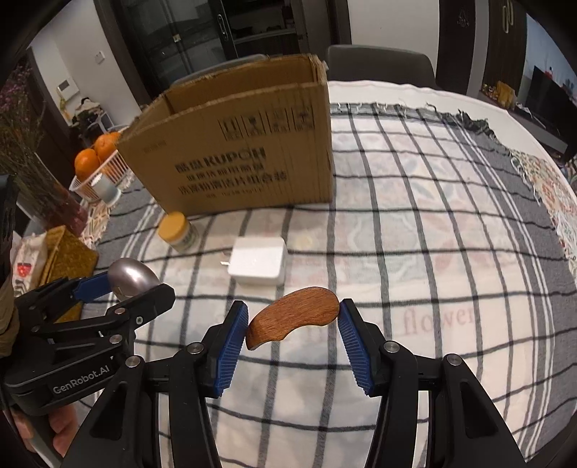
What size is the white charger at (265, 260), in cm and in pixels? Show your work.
Actual size ≈ 5.7 cm
Opposite edges: (229, 259), (285, 261)
Size in the image = sqrt((285 - 229)^2 + (261 - 259)^2) = 56 px
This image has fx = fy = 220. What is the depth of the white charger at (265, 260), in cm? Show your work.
Distance from the camera = focal length * actual size / size in the image = 220 * 5.7 / 56 = 22.4 cm
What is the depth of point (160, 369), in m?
0.066
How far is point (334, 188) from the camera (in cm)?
27.4
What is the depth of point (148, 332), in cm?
21.2
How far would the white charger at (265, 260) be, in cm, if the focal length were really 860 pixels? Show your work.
Distance from the camera = focal length * actual size / size in the image = 860 * 5.7 / 56 = 87.5 cm
